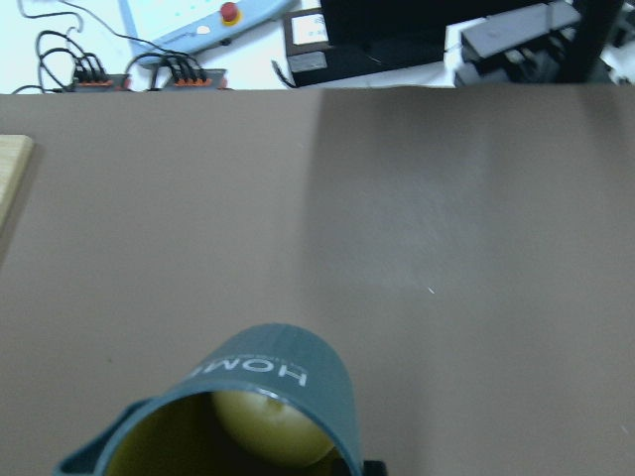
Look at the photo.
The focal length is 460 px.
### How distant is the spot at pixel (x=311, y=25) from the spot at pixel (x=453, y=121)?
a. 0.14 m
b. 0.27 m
b

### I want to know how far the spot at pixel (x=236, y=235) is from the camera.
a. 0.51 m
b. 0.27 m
a

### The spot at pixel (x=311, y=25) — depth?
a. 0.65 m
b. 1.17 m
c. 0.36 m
a

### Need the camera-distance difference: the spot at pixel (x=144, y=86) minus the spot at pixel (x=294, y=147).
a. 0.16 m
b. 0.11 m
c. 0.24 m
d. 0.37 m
a

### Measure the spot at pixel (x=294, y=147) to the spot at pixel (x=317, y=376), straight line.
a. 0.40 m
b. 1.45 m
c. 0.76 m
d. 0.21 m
a

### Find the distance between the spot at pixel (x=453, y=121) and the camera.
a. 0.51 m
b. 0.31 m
a

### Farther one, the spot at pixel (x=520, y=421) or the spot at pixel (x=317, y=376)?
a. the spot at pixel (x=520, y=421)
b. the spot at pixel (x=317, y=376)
a

